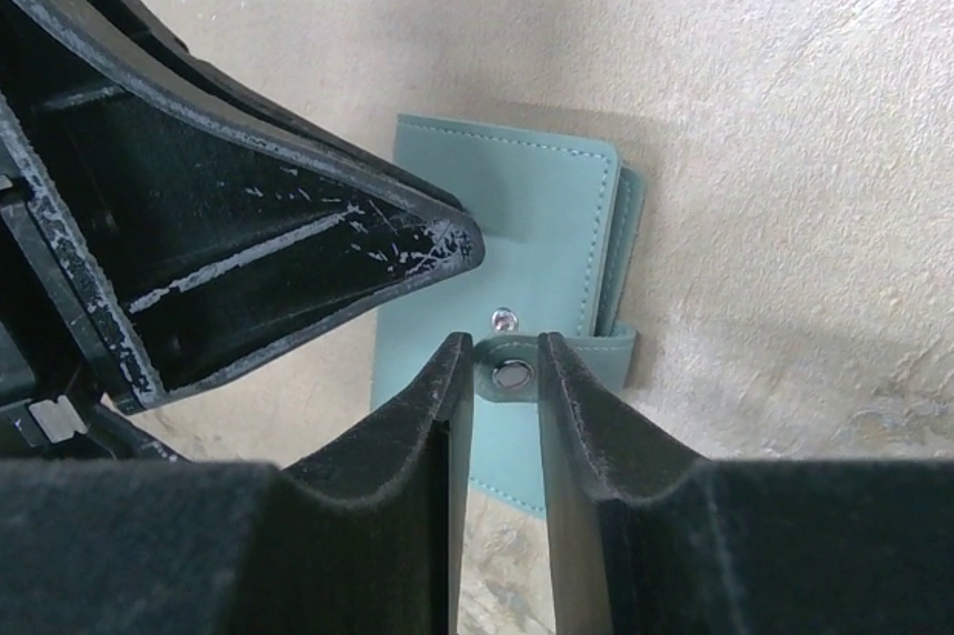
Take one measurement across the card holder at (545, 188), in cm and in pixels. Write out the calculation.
True size ≈ 7.6 cm
Edges: (384, 306), (635, 331)
Apparent size = √((635 − 384)² + (331 − 306)²) = 252 px
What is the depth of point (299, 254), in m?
0.149
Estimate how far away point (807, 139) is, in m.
0.147
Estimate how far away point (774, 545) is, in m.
0.032
